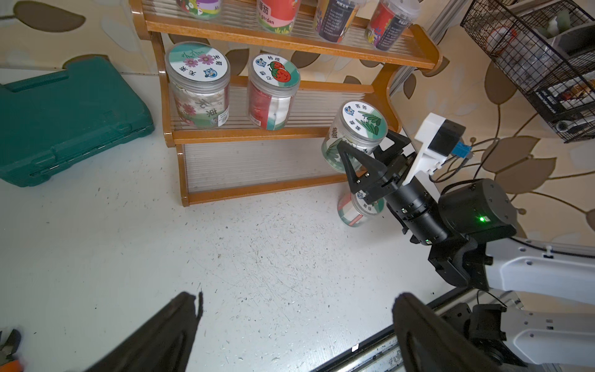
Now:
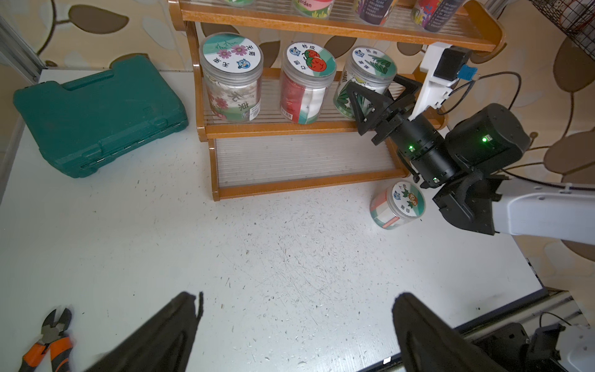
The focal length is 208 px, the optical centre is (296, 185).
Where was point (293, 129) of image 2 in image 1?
[261, 134]
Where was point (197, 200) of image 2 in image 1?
[165, 206]
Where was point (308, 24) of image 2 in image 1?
[271, 39]
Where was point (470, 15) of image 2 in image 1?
[415, 37]
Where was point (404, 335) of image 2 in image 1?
on the gripper
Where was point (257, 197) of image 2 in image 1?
[229, 201]
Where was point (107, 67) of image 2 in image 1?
[59, 67]
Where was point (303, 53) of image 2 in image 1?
[269, 64]
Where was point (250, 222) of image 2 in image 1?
[222, 226]
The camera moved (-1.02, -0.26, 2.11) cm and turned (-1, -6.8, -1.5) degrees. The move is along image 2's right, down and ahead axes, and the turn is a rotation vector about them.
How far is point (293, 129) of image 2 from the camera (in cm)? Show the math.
Match in image 1: (261, 134)
Lens distortion: small
Corrected for the turn = (261, 134) rotated by (1, 6.8, 1.5) degrees = (287, 130)
Disparity in x = 287 − 293 = -6 px, too small to triangulate
Estimated depth ≈ 35.7 cm
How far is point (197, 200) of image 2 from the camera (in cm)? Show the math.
Match in image 1: (165, 206)
Lens distortion: small
Corrected for the turn = (165, 206) rotated by (1, 6.8, 1.5) degrees = (197, 198)
Disparity in y = 198 − 200 = -2 px, too small to triangulate
Estimated depth ≈ 42.9 cm
